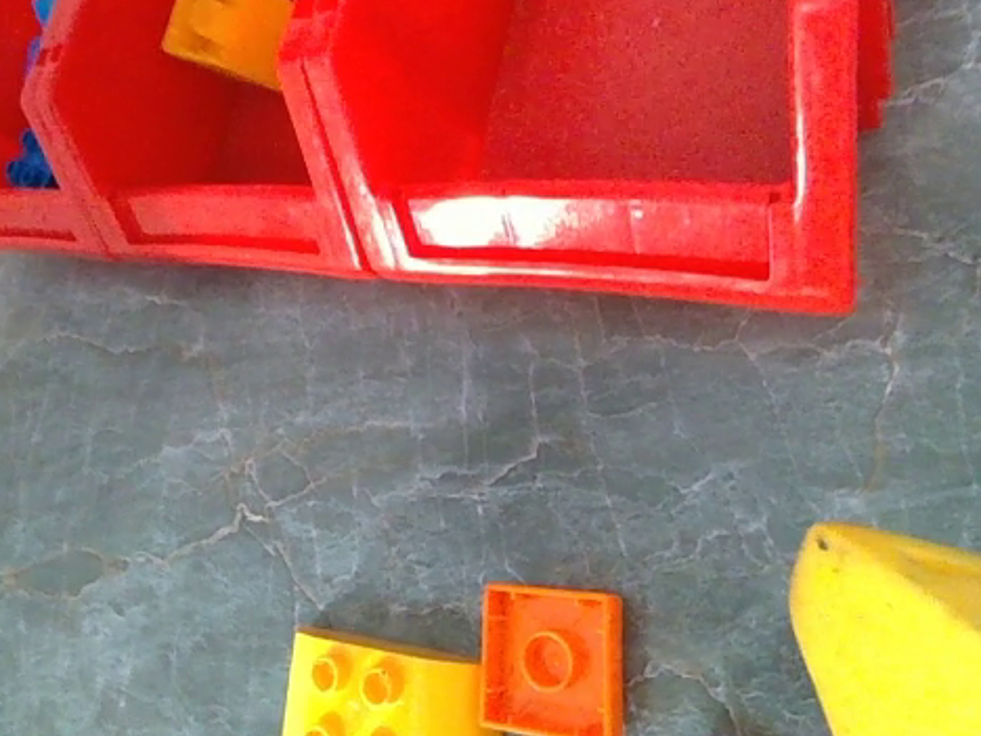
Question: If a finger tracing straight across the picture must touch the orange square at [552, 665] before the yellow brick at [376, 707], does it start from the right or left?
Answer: right

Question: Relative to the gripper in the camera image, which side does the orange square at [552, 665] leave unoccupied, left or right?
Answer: left

